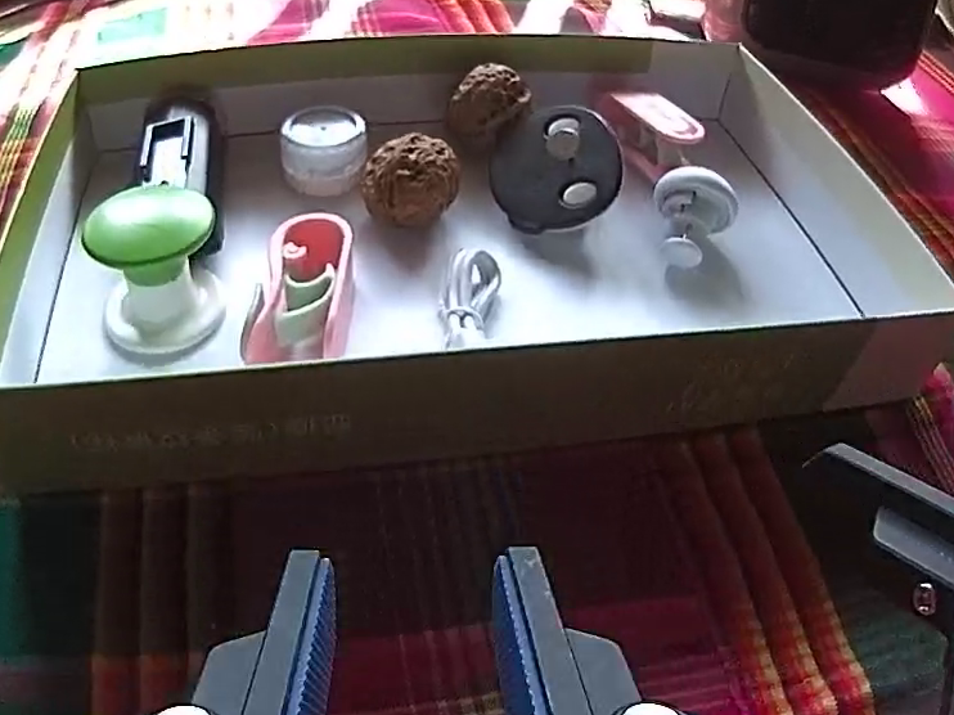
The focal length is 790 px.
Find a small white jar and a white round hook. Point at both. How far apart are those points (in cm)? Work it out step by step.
Small white jar: at (323, 148), depth ~ 23.0 cm
White round hook: at (696, 212), depth ~ 22.0 cm
Offset in the image plane ~ 11.2 cm
Depth offset = 23.0 - 22.0 = 1.0 cm
Distance = sqrt(offset in the image plane**2 + depth offset**2) = sqrt(11.2**2 + 1.0**2) = 11.2 cm
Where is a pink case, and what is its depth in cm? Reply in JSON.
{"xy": [304, 283], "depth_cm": 19.3}
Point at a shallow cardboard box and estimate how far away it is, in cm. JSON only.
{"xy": [413, 405], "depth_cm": 16.1}
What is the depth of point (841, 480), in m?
0.12
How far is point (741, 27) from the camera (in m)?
0.30
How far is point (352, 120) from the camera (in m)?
0.24
